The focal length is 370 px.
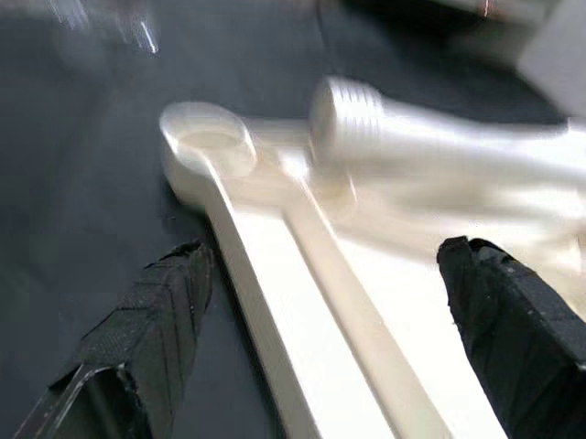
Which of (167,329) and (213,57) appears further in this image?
(213,57)

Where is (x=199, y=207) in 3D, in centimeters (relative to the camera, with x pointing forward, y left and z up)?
(24.0, 6.2, 0.7)

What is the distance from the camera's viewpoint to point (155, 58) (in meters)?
0.39

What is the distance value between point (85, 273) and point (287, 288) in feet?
0.35

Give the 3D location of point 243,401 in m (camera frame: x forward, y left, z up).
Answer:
(0.165, 0.023, -0.082)

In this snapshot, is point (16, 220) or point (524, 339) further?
point (16, 220)

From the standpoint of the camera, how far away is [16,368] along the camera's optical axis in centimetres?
15.4

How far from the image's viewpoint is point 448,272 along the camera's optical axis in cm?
9.8

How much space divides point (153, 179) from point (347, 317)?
0.16 m

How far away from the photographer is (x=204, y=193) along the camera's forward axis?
0.735ft

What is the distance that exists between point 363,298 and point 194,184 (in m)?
0.12

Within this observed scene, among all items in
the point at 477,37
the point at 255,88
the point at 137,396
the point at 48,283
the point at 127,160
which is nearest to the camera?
the point at 137,396

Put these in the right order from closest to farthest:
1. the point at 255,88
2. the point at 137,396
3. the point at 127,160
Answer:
1. the point at 137,396
2. the point at 127,160
3. the point at 255,88

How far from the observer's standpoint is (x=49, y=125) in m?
0.27

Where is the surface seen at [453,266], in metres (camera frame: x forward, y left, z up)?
(0.095, -0.041, -0.013)

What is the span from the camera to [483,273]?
0.267 ft

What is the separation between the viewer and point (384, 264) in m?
0.24

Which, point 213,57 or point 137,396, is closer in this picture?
point 137,396

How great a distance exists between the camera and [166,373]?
0.07 metres

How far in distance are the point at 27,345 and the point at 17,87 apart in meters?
0.23

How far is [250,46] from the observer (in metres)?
0.50

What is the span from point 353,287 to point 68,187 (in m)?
0.19
